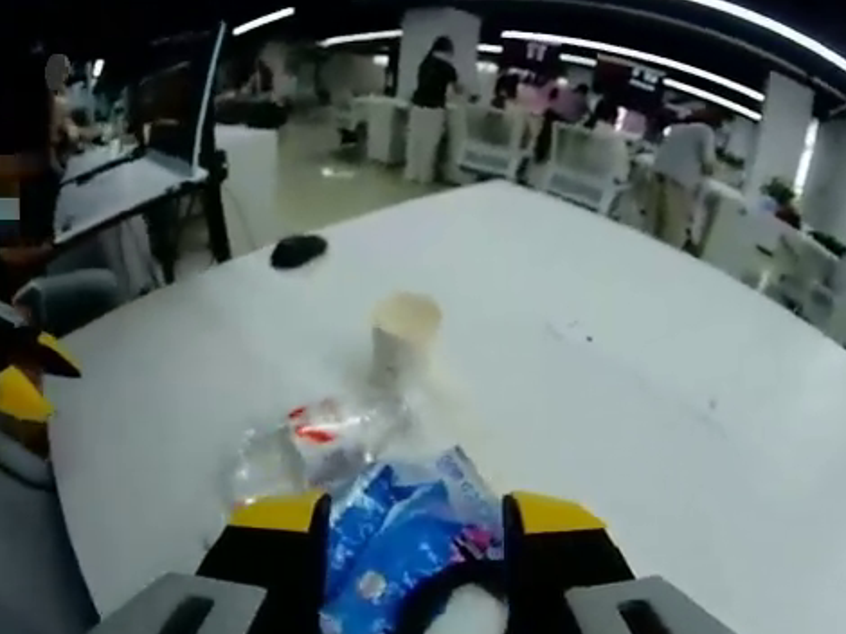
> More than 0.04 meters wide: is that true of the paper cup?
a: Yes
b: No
a
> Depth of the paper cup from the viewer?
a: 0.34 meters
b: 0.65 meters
a
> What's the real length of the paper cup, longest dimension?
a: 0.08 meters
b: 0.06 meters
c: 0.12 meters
a
